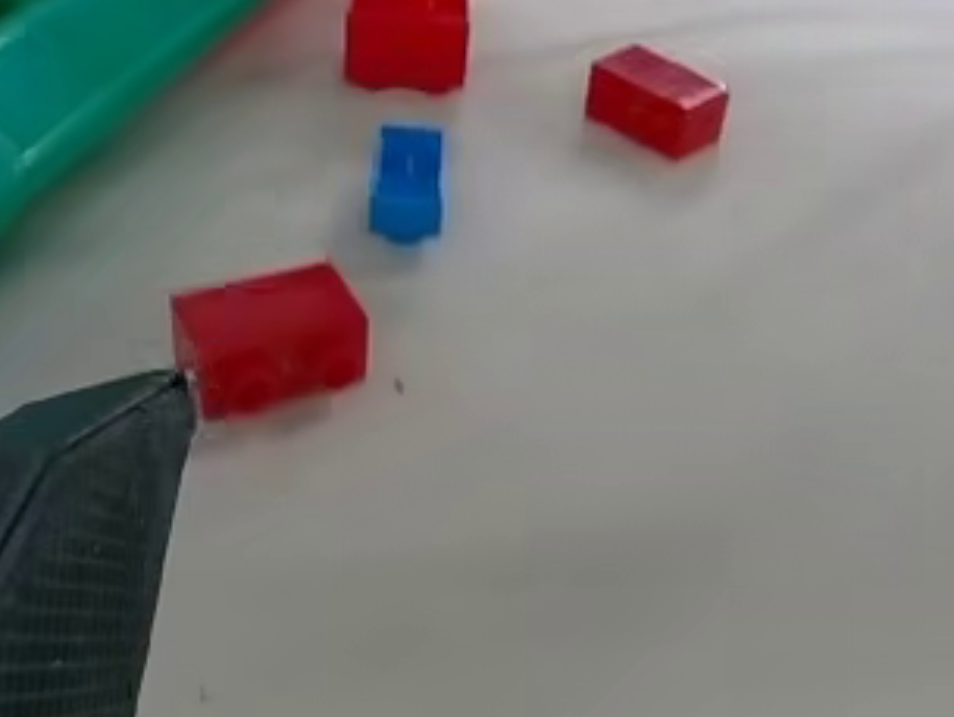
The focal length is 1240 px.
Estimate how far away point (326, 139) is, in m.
0.304
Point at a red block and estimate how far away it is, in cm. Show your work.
Pixel: (264, 339)
Endpoints: (176, 362), (366, 320)
Apparent span = sqrt((366 - 176)**2 + (362 - 320)**2) = 195 px
True span ~ 3.5 cm
Distance = focal length * true span / apparent span = 1240 * 3.5 / 195 = 22.3 cm
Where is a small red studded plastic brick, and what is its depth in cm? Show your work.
Pixel: (411, 17)
Endpoints: (349, 26), (467, 33)
Apparent span = sqrt((467 - 349)**2 + (33 - 26)**2) = 118 px
True span ~ 3.0 cm
Distance = focal length * true span / apparent span = 1240 * 3.0 / 118 = 31.5 cm
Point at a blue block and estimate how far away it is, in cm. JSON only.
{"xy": [411, 148], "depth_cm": 28.0}
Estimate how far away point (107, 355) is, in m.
0.235
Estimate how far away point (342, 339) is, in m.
0.228
